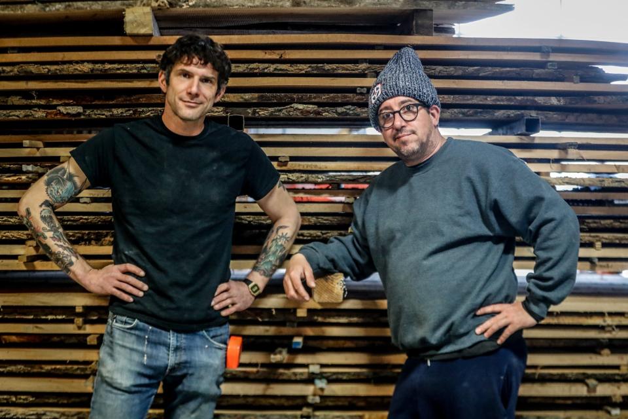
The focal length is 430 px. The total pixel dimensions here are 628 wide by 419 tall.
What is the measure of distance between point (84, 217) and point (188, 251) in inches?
53.6

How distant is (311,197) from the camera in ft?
10.0

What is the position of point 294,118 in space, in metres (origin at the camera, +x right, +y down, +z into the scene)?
(-0.14, -0.65, 3.07)

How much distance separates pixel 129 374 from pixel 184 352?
0.27m

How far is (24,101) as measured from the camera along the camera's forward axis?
9.95 ft

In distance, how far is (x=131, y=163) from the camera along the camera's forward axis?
2.15m

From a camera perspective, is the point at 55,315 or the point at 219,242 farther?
the point at 55,315

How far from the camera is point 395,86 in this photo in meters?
2.17

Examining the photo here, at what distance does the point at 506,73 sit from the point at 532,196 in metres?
1.51

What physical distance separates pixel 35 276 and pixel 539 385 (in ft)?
12.8

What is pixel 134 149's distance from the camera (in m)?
2.17

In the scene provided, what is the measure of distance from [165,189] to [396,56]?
1.41m

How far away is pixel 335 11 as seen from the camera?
3.09 metres

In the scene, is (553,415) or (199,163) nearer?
(199,163)

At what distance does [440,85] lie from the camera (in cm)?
298

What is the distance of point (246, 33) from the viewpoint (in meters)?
3.41

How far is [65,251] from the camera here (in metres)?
2.23

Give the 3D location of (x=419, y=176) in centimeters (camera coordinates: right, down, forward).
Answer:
(53, -16, 214)

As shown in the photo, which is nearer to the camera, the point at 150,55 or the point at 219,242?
the point at 219,242

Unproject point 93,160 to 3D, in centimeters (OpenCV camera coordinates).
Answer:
(-110, -24, 216)

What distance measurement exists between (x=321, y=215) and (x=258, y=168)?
2.73ft
